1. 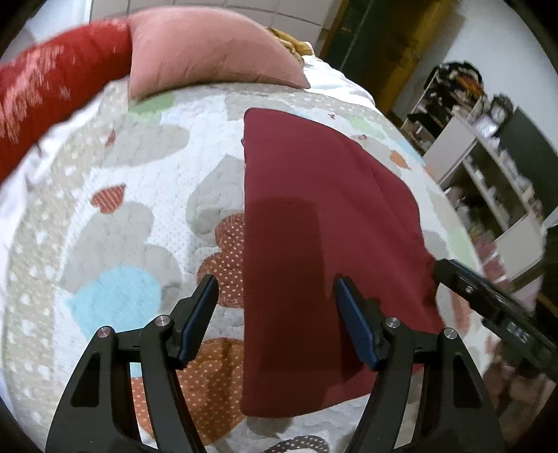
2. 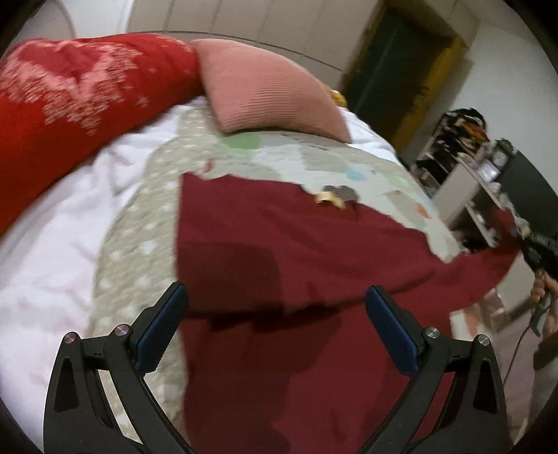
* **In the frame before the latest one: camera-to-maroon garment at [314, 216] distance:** 0.146 m
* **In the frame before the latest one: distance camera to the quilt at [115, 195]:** 0.178 m
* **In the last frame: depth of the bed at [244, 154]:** 0.346 m
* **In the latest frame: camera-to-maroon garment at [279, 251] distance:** 0.226 m
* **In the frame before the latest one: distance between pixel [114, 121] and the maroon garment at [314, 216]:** 0.314 m
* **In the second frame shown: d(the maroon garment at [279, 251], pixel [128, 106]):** 0.339 m
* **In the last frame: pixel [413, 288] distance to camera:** 0.242 m
